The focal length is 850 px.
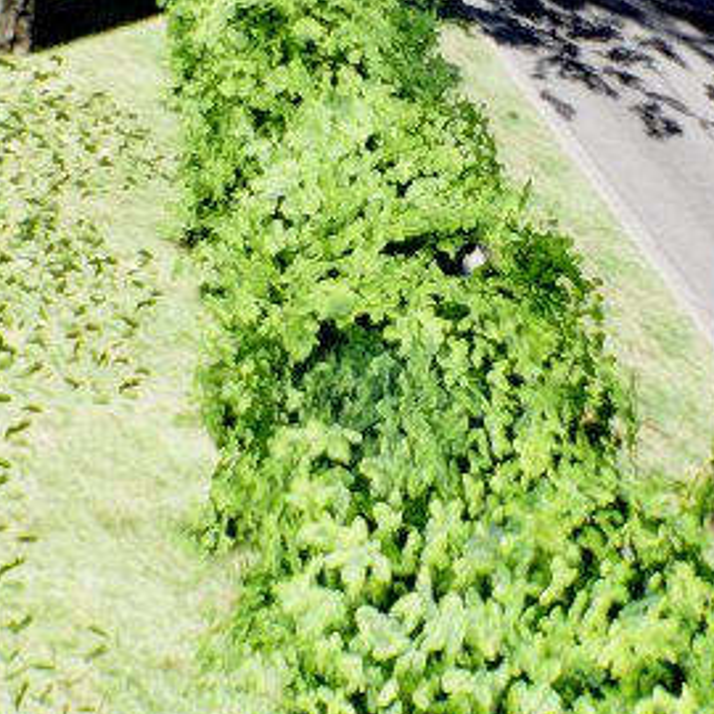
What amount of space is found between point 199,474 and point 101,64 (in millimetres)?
4595

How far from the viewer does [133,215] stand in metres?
6.21

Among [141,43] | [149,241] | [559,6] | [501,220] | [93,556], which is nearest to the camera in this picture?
[501,220]

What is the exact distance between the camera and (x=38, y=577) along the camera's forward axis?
4172 millimetres

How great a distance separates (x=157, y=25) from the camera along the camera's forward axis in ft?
28.1

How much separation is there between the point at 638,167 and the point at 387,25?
5806 millimetres

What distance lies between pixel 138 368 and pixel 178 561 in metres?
1.24

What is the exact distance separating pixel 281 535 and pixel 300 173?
1485mm

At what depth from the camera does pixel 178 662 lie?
4111mm

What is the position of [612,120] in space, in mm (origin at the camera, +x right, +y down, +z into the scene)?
(3490, -3256, 10939)

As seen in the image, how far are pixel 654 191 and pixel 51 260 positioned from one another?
6.94m

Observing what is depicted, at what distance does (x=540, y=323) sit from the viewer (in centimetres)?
355

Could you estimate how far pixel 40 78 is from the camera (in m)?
7.06

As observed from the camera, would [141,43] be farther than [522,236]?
Yes

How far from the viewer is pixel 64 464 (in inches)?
182

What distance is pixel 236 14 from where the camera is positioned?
17.3 feet

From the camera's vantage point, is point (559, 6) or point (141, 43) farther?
point (559, 6)

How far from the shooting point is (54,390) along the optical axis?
4914mm

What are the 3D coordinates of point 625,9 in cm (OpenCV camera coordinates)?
(547, -710, 1592)

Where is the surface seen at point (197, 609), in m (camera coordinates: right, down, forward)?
(-0.73, 1.12, 4.30)

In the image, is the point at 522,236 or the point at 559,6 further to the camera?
the point at 559,6

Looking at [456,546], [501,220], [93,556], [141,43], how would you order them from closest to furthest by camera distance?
1. [456,546]
2. [501,220]
3. [93,556]
4. [141,43]

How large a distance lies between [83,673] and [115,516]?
765mm
